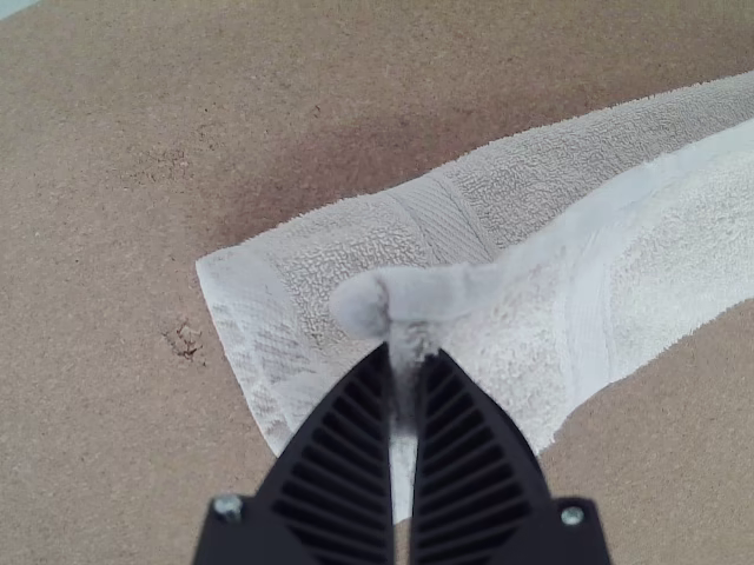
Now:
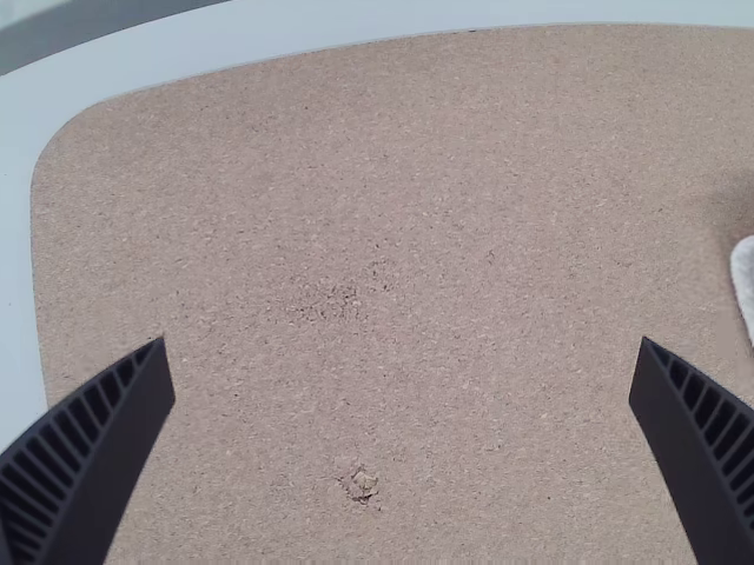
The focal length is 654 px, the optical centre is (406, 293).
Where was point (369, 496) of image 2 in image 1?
[193, 350]
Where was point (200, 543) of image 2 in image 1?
[48, 407]
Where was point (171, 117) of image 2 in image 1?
[43, 27]
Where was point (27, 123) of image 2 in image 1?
out of view
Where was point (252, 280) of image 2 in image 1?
[95, 154]
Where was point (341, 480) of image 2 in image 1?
[166, 335]
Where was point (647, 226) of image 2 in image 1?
[491, 76]
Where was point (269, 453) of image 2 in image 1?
[103, 313]
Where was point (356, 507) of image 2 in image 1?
[181, 363]
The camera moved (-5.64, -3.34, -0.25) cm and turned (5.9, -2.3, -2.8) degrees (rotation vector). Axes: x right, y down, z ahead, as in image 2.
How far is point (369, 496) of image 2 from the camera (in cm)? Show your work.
Match in image 1: (193, 350)
Lens distortion: too large to triangulate
Depth by eye ≈ 22.9 cm
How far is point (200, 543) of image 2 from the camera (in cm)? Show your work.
Match in image 1: (48, 407)
Lens distortion: too large to triangulate
Depth by eye ≈ 21.6 cm
